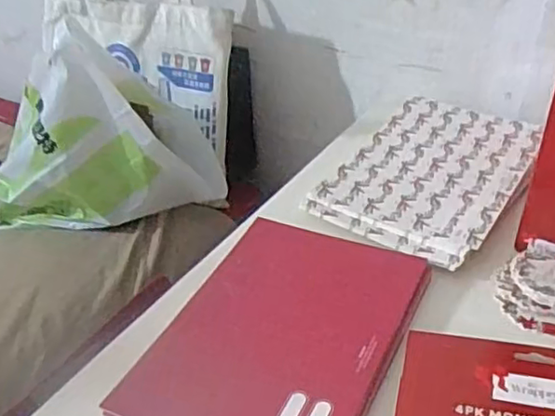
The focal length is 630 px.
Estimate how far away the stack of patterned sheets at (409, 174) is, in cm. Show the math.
Edges: (307, 208), (540, 128)
True size ~ 26.8 cm
Size in pixels = sqrt((540 - 307)**2 + (208 - 128)**2) = 246 px
Distance = focal length * true size / size in pixels = 630 * 26.8 / 246 = 68.6 cm
